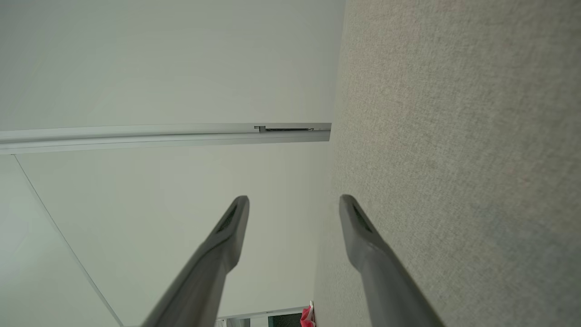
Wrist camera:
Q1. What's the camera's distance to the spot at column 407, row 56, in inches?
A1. Approximately 7.2 in.

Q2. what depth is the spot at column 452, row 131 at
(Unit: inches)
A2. 5.4 in or so.

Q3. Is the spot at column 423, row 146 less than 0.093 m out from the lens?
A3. No.

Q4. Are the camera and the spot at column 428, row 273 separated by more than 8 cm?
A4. Yes.

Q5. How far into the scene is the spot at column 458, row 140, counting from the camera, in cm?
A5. It's roughly 13.2 cm from the lens.

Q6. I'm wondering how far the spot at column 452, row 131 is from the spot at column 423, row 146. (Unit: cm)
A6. Just about 2.7 cm.

